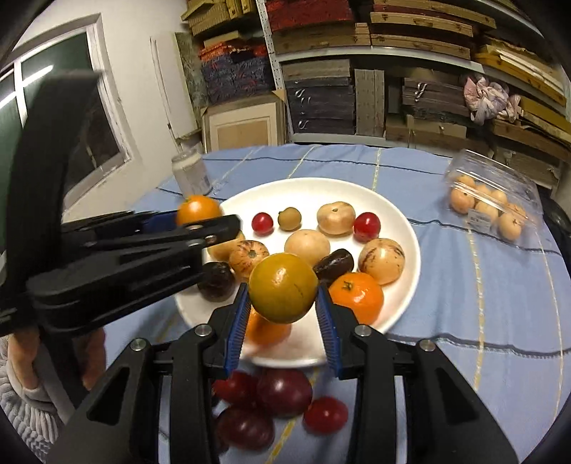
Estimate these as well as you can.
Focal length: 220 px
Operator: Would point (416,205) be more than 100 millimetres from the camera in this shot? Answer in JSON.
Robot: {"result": true}
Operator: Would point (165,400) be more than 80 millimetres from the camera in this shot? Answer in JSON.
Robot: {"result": true}
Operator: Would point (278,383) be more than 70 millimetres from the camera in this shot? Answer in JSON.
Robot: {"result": true}
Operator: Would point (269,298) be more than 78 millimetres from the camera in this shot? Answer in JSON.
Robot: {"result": true}
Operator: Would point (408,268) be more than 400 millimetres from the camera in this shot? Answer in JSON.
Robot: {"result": false}
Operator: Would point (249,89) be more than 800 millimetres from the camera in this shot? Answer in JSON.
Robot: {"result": true}
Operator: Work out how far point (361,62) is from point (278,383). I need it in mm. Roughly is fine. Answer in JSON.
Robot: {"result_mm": 1324}
